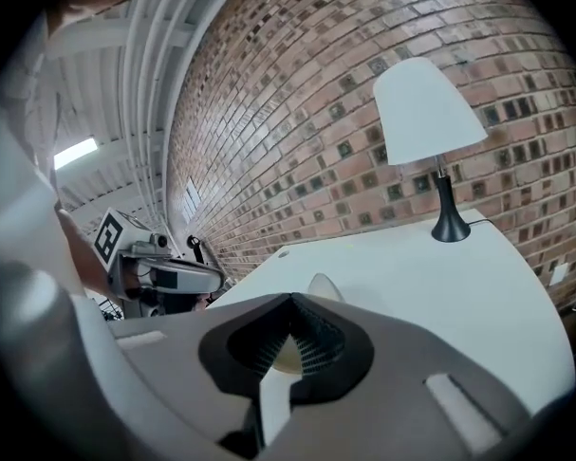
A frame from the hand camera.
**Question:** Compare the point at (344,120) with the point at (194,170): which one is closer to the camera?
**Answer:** the point at (344,120)

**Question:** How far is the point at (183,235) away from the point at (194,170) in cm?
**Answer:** 253.5 cm

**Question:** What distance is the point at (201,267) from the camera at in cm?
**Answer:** 16.3 cm

